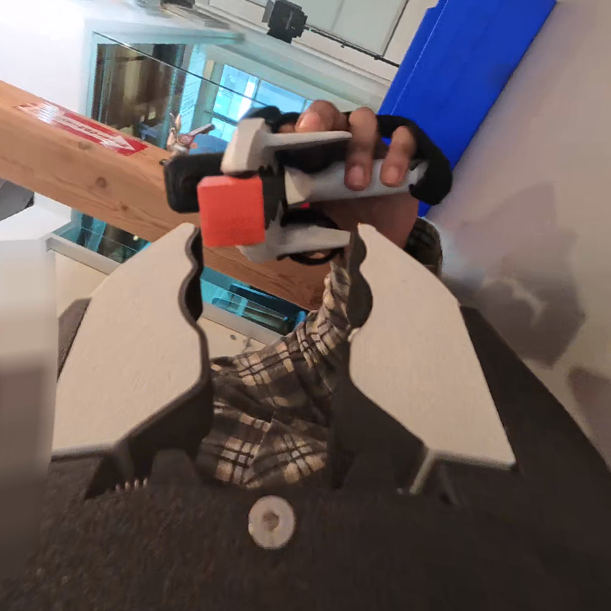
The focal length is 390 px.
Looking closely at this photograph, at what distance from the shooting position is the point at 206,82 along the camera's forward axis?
7.367ft

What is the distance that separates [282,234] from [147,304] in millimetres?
130

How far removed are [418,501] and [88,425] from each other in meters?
0.052

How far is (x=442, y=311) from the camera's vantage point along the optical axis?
9.4cm

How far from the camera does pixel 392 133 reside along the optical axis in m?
0.237

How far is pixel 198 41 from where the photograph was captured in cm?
316.6

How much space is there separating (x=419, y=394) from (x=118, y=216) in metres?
0.975

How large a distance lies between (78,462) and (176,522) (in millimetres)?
21

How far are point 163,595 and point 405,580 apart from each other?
0.090 ft

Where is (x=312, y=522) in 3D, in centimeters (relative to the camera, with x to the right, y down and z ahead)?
(0.0, 2.7, 5.4)

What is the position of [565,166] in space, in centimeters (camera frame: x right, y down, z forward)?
(17.9, -10.0, 27.4)

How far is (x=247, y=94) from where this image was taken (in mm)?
4603

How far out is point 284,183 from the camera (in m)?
0.241

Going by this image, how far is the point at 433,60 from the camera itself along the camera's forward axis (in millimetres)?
407

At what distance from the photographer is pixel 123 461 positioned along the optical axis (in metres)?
0.064

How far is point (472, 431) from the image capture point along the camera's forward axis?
70 mm

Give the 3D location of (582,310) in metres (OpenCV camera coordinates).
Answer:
(0.144, 0.000, 0.218)
